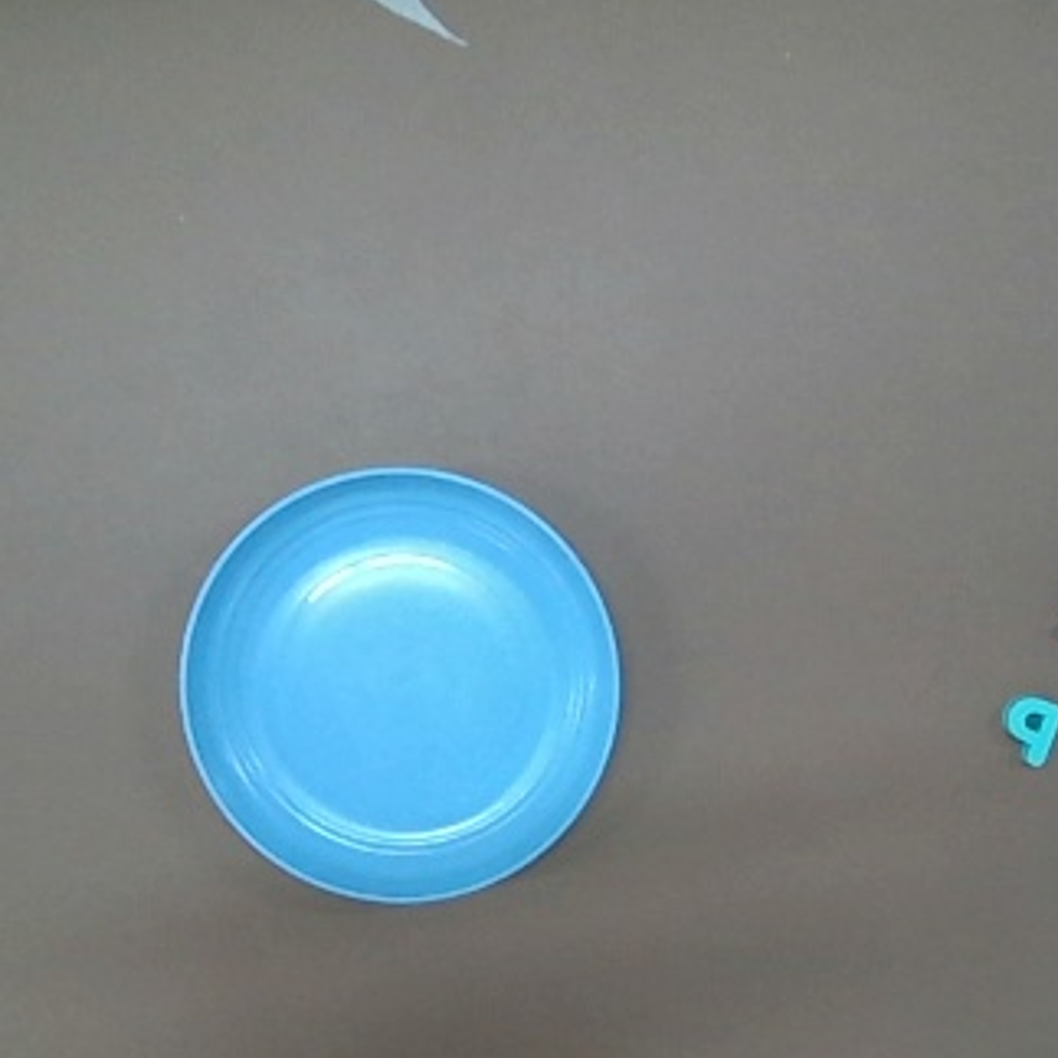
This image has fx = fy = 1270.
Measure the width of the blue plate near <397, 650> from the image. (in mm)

196 millimeters.

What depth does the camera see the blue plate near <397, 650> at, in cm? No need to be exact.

59 centimeters.

